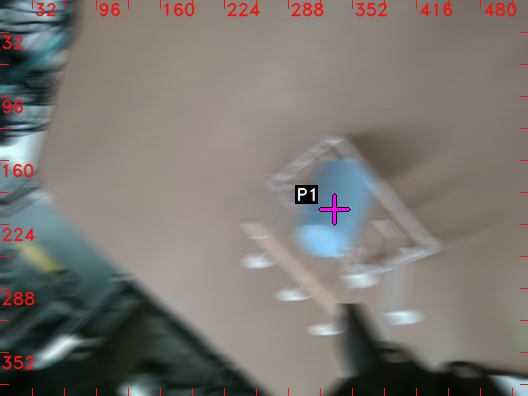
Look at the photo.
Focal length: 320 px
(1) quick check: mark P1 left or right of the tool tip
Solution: right
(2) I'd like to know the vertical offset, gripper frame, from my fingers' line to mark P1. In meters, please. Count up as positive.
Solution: +0.038
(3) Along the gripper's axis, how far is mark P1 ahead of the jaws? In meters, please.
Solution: 0.181
